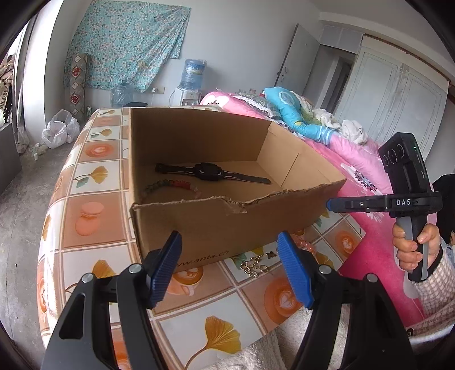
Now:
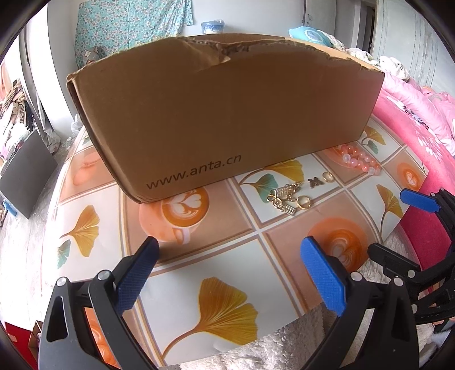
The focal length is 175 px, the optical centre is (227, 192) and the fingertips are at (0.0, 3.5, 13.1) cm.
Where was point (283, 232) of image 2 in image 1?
[251, 288]
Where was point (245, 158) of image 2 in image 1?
[230, 251]
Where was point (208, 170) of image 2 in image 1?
[206, 259]
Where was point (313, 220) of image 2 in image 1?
[269, 280]
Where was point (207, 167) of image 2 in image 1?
[205, 258]
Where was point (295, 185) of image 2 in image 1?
[258, 258]
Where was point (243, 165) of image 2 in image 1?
[228, 254]
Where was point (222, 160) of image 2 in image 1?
[216, 254]
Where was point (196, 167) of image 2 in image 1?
[199, 258]
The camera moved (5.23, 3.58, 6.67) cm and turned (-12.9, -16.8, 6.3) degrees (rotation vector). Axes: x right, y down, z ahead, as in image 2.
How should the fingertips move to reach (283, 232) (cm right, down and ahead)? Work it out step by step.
Same point in image 1: (251, 288)
Lens distortion: noticeable, but triangulation still works here
Without the rotation = (251, 288) rotated by (12.9, 16.8, -6.3) degrees = (311, 242)
Disparity in x = 311 - 283 = 28 px
Pixels from centre = 311 - 227 = 84 px
Depth = (focal length * move right - pixels from centre * move ahead) / disparity = (175 * 5.23 - 84 * 6.67) / 28 = (915.25 - 560.28) / 28 = 354.97 / 28 = 12.7 cm
Right of the camera ≈ 4.3 cm
Down from the camera ≈ 3.1 cm
From the fingertips = (right, down, depth) - fingertips = (4.3, 3.1, 12.7) - (0.0, 3.5, 13.1) = (4.3, -0.4, -0.4) cm
If I closed now, would that point be between the fingertips? maybe
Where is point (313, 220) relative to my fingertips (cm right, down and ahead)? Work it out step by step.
Same point in image 1: (269, 280)
Lens distortion: noticeable, but triangulation still works here
Without the rotation = (269, 280) rotated by (12.9, 16.8, -6.3) degrees = (331, 234)
Disparity in x = 331 - 313 = 18 px
Pixels from centre = 331 - 227 = 104 px
Depth = (focal length * move right - pixels from centre * move ahead) / disparity = (175 * 5.23 - 104 * 6.67) / 18 = (915.25 - 693.68) / 18 = 221.57 / 18 = 12.3 cm
Right of the camera ≈ 6.7 cm
Down from the camera ≈ 2.2 cm
From the fingertips = (right, down, depth) - fingertips = (6.7, 2.2, 12.3) - (0.0, 3.5, 13.1) = (6.7, -1.3, -0.8) cm
If I closed now, would that point be between the fingertips? no
